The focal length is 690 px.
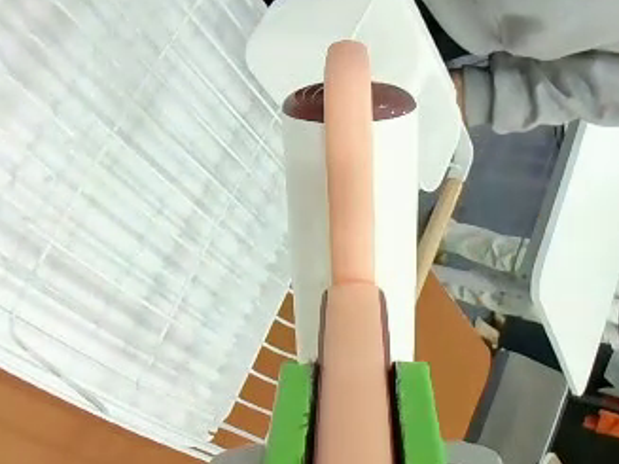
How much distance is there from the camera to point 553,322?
114.4 centimetres

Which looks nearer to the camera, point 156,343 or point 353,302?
point 353,302

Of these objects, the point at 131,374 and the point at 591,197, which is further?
the point at 591,197

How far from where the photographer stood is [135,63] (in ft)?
1.449

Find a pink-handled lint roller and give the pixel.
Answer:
(311, 211)

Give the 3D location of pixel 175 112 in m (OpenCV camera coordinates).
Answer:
(-0.095, -0.084, 0.475)

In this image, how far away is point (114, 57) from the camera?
428 millimetres

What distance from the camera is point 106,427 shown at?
0.468 m

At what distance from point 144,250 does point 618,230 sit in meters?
1.287

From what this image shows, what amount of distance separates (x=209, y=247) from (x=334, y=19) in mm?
202

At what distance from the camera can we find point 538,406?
3903 millimetres

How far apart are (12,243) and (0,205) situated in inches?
0.97

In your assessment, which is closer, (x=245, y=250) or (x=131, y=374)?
(x=131, y=374)

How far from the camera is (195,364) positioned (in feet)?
1.740

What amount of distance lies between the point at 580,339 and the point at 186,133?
1099 millimetres

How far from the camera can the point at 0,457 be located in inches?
15.63

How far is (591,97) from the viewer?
0.592 m

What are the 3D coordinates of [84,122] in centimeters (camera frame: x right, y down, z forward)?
(-14.4, -6.9, 41.8)
